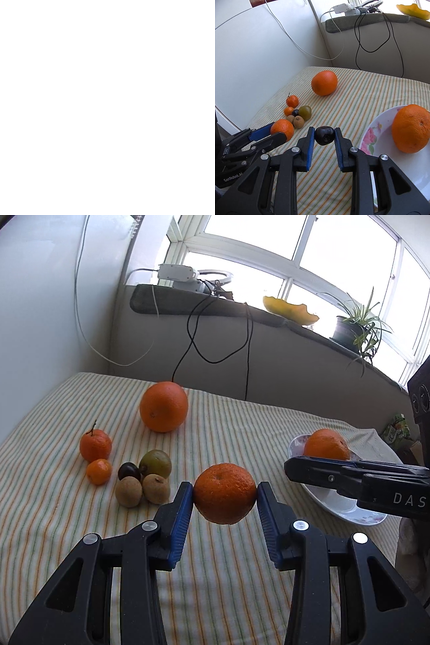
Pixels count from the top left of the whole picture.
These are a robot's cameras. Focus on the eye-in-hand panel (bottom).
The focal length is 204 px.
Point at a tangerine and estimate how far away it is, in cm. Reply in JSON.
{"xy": [224, 493], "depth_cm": 10.7}
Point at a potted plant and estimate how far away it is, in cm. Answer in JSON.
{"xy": [358, 327], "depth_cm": 48.6}
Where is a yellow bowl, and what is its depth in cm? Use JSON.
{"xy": [291, 309], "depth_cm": 47.4}
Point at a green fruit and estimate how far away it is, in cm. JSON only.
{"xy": [156, 463], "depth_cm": 18.6}
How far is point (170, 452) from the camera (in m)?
0.24
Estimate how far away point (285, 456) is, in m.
0.29
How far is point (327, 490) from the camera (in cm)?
24.9
